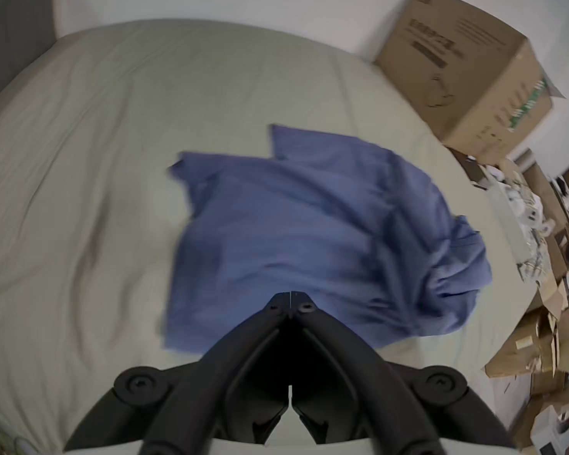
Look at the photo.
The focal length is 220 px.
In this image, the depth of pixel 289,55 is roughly 50.7 cm.
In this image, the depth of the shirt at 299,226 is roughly 24.4 cm.
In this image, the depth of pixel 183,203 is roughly 22.2 cm.
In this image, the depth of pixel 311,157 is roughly 30.8 cm.
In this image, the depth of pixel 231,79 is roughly 36.1 cm.
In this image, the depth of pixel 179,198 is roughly 22.4 cm.
